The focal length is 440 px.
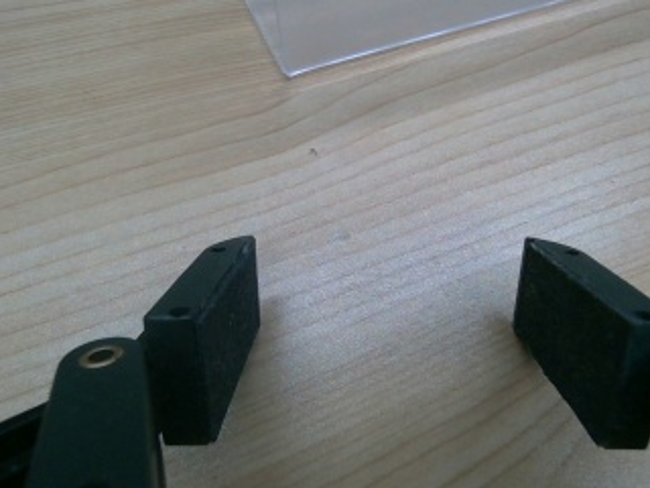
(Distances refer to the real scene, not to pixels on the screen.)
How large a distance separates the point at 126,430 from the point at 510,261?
14.4 cm

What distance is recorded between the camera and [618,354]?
0.254ft

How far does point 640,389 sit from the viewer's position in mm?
76

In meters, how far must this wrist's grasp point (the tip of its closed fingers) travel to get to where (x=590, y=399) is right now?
0.053

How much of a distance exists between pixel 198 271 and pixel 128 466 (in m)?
0.045

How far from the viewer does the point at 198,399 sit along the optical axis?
7.9cm

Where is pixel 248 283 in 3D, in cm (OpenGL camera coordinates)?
(-1.8, -1.0, -10.9)

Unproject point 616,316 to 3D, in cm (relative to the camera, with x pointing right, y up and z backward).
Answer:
(5.3, -1.3, -7.8)

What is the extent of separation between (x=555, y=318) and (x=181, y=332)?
84 millimetres

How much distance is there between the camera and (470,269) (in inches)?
6.32

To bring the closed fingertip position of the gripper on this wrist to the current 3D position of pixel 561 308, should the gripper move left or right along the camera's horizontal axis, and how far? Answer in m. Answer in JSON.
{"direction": "right", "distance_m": 0.039}

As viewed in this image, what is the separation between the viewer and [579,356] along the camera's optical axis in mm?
90

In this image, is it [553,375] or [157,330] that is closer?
[157,330]

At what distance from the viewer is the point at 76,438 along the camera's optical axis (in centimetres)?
5.6

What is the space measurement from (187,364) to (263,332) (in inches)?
2.67

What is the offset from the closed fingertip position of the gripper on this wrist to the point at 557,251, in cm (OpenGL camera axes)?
(4.5, 0.6, 0.2)

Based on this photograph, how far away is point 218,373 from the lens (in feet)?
0.276

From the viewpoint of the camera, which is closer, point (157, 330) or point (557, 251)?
point (157, 330)

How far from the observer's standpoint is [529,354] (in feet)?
0.456

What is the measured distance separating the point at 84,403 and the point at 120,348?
14 millimetres

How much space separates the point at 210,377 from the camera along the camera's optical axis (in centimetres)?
8.0

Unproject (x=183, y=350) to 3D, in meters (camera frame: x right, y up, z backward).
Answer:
(-0.024, -0.018, -0.076)
